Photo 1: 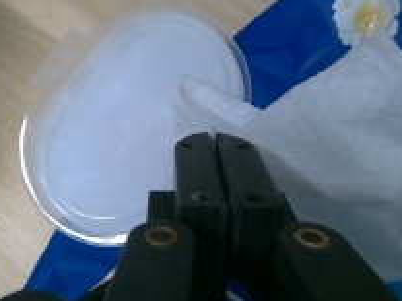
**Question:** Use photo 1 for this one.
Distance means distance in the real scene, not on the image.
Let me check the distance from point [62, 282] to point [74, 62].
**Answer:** 73 mm

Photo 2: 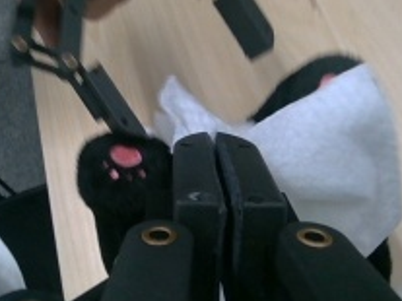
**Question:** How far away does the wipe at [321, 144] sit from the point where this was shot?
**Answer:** 106 mm

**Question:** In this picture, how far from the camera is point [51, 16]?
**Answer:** 190 mm

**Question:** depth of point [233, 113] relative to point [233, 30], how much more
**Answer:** 90 mm

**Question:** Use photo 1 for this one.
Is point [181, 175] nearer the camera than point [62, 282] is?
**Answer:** Yes

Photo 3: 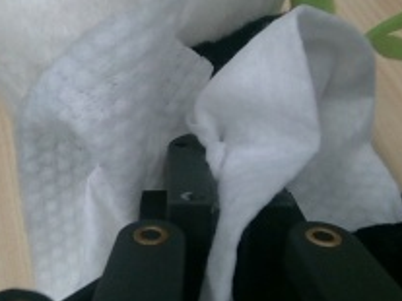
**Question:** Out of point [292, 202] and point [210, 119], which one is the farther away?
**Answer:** Point [210, 119]

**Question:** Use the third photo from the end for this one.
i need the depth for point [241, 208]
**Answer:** 76 mm

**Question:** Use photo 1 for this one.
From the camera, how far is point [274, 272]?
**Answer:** 72 mm

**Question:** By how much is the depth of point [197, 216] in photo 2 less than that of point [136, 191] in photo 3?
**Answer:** 27 mm

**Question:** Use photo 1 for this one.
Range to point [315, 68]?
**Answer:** 134 mm

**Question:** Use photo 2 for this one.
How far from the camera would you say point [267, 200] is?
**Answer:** 78 mm

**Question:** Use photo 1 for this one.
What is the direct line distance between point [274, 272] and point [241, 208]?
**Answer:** 12 mm

